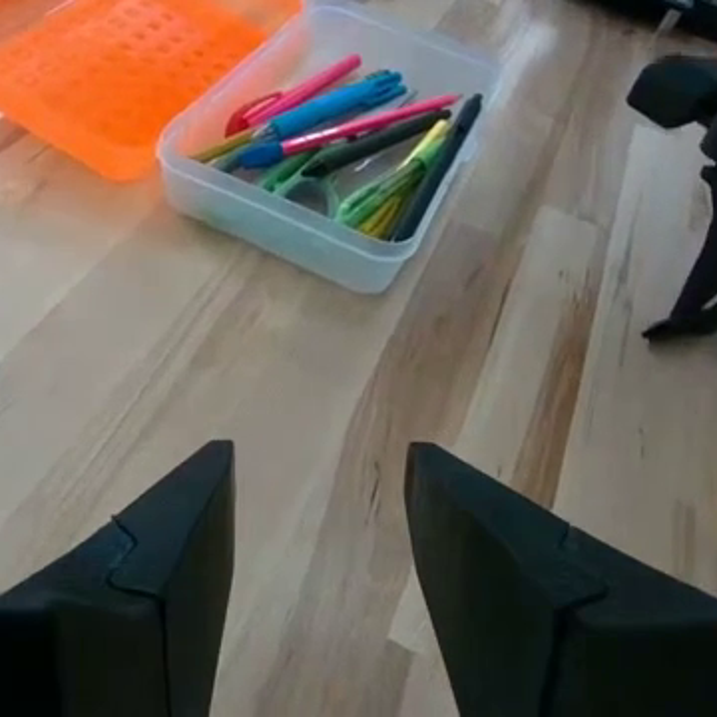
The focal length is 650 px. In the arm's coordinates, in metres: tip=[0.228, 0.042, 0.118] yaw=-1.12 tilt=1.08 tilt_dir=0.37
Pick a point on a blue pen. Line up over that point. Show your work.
Blue pen: pixel (379, 88)
Spot straight below the gripper: (244, 682)
Error right in the image ~ 0.069 m
Error up in the image ~ 0.333 m
Image right, in the arm's axes = (cos(yaw), sin(yaw)) = (cos(-1.12), sin(-1.12)) = (0.436, -0.900)
Image up, in the arm's axes = (-sin(yaw), cos(yaw)) = (0.900, 0.436)
Move = error right * image right + error up * image up = 0.069 * (0.436, -0.900) + 0.333 * (0.900, 0.436) = (0.330, 0.083) m
Target = tip + move = (0.228, 0.042) + (0.330, 0.083) = (0.558, 0.125) m
Length of the move = sqrt(0.330**2 + 0.083**2) = 0.340 m
Lined up to begin with (within 0.02 m)? 0.340 >= 0.02, so no
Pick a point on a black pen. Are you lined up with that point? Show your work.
Black pen: pixel (459, 130)
Spot straight below the gripper: (244, 682)
Error right in the image ~ 0.110 m
Error up in the image ~ 0.285 m
Image right, in the arm's axes = (cos(yaw), sin(yaw)) = (cos(-1.12), sin(-1.12)) = (0.436, -0.900)
Image up, in the arm's axes = (-sin(yaw), cos(yaw)) = (0.900, 0.436)
Move = error right * image right + error up * image up = 0.110 * (0.436, -0.900) + 0.285 * (0.900, 0.436) = (0.304, 0.025) m
Target = tip + move = (0.228, 0.042) + (0.304, 0.025) = (0.532, 0.067) m
Length of the move = sqrt(0.304**2 + 0.025**2) = 0.305 m
Lined up (within 0.02 m)? 0.305 >= 0.02, so no
